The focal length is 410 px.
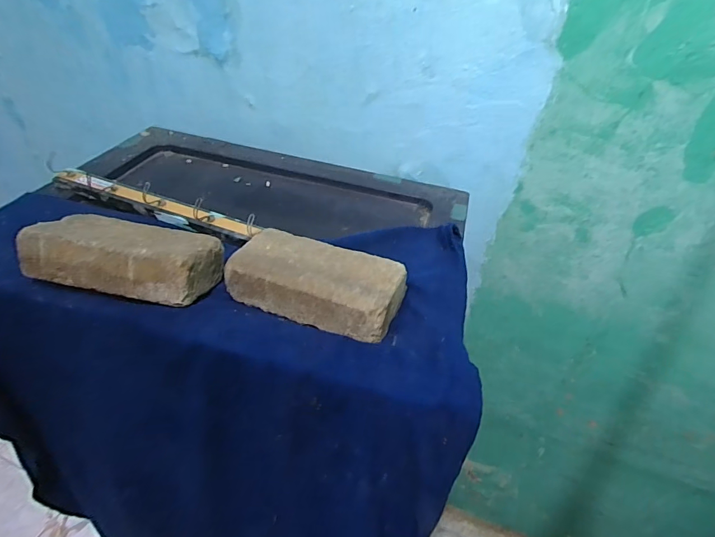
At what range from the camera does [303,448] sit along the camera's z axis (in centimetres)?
50.7

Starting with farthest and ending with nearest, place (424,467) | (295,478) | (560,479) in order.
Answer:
(560,479) > (295,478) > (424,467)

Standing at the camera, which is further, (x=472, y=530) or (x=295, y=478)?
(x=472, y=530)

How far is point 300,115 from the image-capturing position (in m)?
0.863

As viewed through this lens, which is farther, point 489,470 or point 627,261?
point 489,470

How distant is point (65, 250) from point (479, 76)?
66.3 cm

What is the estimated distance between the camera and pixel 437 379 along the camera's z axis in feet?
1.402

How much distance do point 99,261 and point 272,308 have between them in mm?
199

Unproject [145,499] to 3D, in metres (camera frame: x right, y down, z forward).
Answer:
(-0.386, 0.421, 0.755)

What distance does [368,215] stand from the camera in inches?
28.56

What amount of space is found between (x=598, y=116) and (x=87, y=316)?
2.651 feet

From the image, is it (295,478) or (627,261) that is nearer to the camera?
(295,478)

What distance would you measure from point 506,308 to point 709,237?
1.263 feet

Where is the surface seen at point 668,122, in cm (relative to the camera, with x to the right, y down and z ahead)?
(49.0, -23.0, 65.4)

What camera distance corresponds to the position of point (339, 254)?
20.92 inches

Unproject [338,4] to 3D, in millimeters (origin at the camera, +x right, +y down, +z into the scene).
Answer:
(-33, -450, 709)

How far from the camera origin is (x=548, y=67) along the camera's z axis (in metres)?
0.663

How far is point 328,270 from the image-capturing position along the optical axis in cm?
50.3

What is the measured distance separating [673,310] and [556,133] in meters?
0.431

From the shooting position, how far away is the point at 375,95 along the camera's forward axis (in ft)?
2.570

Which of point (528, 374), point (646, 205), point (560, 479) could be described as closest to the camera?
point (646, 205)

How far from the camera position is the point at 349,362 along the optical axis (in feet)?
1.462

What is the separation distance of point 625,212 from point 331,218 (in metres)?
0.530
